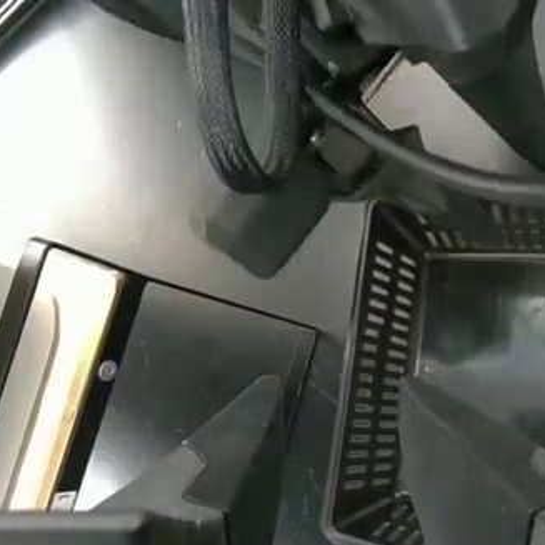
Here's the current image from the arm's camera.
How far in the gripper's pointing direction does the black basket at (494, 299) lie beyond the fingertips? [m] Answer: 0.153 metres forward.
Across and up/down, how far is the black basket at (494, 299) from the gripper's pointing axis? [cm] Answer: 8.8 centimetres right, then 3.2 centimetres down.
